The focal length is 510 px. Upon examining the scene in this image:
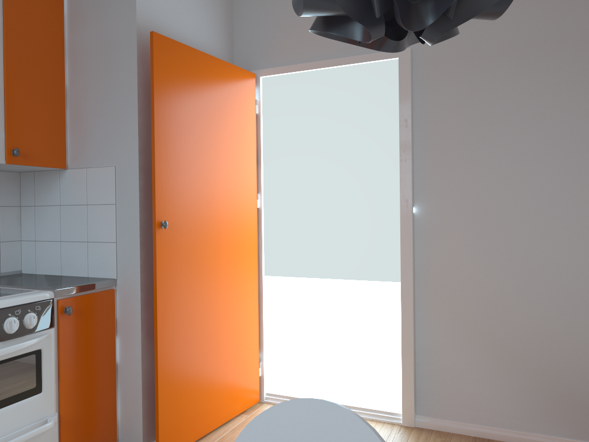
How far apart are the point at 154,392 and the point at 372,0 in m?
2.51

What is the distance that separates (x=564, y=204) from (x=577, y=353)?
72 cm

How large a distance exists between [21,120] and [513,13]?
245 centimetres

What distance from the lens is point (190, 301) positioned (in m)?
2.58

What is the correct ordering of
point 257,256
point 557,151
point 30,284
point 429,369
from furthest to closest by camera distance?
point 257,256, point 429,369, point 557,151, point 30,284

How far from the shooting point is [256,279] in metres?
3.11

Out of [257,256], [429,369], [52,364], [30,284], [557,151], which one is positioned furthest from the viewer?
[257,256]

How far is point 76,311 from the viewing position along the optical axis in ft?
7.42

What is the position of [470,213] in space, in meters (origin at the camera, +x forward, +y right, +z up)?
(2.66, 1.00, 0.01)

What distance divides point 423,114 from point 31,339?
7.12 feet

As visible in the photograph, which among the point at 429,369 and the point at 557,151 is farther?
the point at 429,369

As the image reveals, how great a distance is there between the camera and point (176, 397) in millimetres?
2483

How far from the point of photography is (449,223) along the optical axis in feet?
8.88

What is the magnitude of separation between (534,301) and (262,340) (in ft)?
5.09

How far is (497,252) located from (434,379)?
76cm

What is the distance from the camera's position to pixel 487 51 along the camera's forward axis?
8.59 feet

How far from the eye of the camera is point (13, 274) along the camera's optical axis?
8.87 feet

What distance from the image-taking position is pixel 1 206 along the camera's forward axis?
105 inches

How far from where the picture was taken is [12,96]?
2334 mm

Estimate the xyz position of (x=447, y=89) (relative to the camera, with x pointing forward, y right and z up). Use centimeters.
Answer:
(270, 89, 67)

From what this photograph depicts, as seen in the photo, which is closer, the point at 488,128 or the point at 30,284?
the point at 30,284

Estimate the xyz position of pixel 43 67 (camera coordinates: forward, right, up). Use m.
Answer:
(2.49, -1.15, 0.72)

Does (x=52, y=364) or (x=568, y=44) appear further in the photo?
(x=568, y=44)
